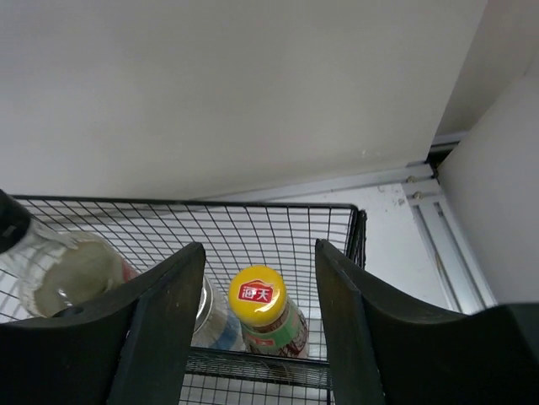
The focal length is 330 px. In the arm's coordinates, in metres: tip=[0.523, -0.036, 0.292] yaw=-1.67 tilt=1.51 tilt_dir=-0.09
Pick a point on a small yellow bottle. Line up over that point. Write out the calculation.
Small yellow bottle: pixel (274, 324)
Going straight down, the gripper lands at: (271, 289)
Gap right in the picture ≈ -0.001 m
Gap up in the picture ≈ -0.013 m
Picture right, in the arm's axes = (cos(yaw), sin(yaw)) = (cos(-1.67), sin(-1.67)) = (-0.099, -0.995)
Picture up, in the arm's axes = (-sin(yaw), cos(yaw)) = (0.995, -0.099)
Move = gap right × picture right + gap up × picture up = -0.001 × (-0.099, -0.995) + (-0.013) × (0.995, -0.099) = (-0.013, 0.002) m
Goal = tip + move = (0.523, -0.036) + (-0.013, 0.002) = (0.510, -0.034) m
Distance to move = √((-0.013)² + 0.002²) = 0.013 m
Lined up before moving (within 0.02 m)? 0.013 < 0.02, so yes
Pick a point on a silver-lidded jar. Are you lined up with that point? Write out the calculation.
Silver-lidded jar: pixel (217, 329)
Going straight down, the gripper lands at: (271, 289)
Gap right in the picture ≈ -0.050 m
Gap up in the picture ≈ 0.002 m
Picture right, in the arm's axes = (cos(yaw), sin(yaw)) = (cos(-1.67), sin(-1.67)) = (-0.099, -0.995)
Picture up, in the arm's axes = (-sin(yaw), cos(yaw)) = (0.995, -0.099)
Move = gap right × picture right + gap up × picture up = -0.050 × (-0.099, -0.995) + 0.002 × (0.995, -0.099) = (0.007, 0.050) m
Goal = tip + move = (0.523, -0.036) + (0.007, 0.050) = (0.530, 0.014) m
Distance to move = √(0.007² + 0.050²) = 0.050 m
Lined up (within 0.02 m)? 0.050 ≥ 0.02, so no
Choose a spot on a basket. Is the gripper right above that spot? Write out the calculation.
Basket: pixel (240, 235)
Going straight down, the gripper lands at: (271, 289)
Gap right in the picture ≈ -0.067 m
Gap up in the picture ≈ 0.168 m
Picture right, in the arm's axes = (cos(yaw), sin(yaw)) = (cos(-1.67), sin(-1.67)) = (-0.099, -0.995)
Picture up, in the arm's axes = (-sin(yaw), cos(yaw)) = (0.995, -0.099)
Move = gap right × picture right + gap up × picture up = -0.067 × (-0.099, -0.995) + 0.168 × (0.995, -0.099) = (0.174, 0.050) m
Goal = tip + move = (0.523, -0.036) + (0.174, 0.050) = (0.697, 0.014) m
Distance to move = √(0.174² + 0.050²) = 0.181 m
Lined up (within 0.02 m)? 0.181 ≥ 0.02, so no
